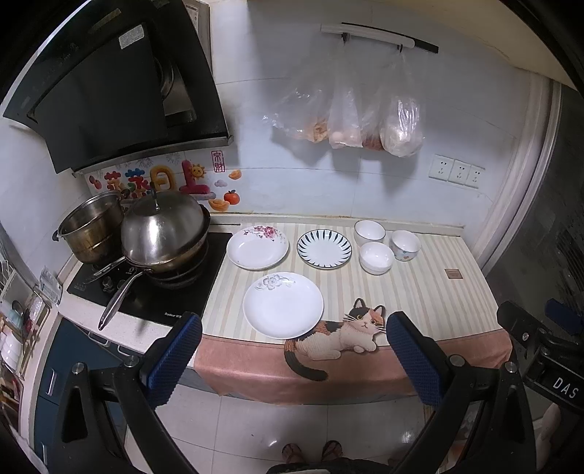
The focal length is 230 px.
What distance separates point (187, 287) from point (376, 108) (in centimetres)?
75.6

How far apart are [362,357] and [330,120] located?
606mm

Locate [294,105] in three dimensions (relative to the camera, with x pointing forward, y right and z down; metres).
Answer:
(0.488, 0.005, -0.366)

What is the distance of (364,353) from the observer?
49.0 centimetres

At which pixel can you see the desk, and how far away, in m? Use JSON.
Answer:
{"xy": [431, 299], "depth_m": 0.591}

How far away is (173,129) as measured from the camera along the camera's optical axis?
0.53 metres

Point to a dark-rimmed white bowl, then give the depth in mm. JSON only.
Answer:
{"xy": [369, 232], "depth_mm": 750}

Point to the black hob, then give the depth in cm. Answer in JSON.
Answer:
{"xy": [153, 292], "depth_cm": 61.0}

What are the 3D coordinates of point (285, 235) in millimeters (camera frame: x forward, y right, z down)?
(808, -25, -46)

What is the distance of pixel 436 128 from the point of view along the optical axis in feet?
1.77

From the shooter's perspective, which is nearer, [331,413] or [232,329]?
[232,329]

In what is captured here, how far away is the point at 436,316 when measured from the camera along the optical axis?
0.55 metres

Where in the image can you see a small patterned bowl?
(405, 245)

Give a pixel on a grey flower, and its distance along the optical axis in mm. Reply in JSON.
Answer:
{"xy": [283, 305], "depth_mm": 598}

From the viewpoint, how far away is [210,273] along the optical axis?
678mm

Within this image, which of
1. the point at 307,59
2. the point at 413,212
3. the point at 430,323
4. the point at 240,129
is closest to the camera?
the point at 307,59

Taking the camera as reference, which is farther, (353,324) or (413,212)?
(413,212)

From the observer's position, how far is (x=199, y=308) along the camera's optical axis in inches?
22.90

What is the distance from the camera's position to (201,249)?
65.6cm

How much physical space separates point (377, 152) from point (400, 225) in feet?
1.04

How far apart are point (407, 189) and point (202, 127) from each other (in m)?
0.70

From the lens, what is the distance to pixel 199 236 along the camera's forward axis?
0.59m

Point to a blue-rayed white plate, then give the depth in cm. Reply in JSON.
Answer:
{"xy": [324, 249], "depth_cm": 75.7}
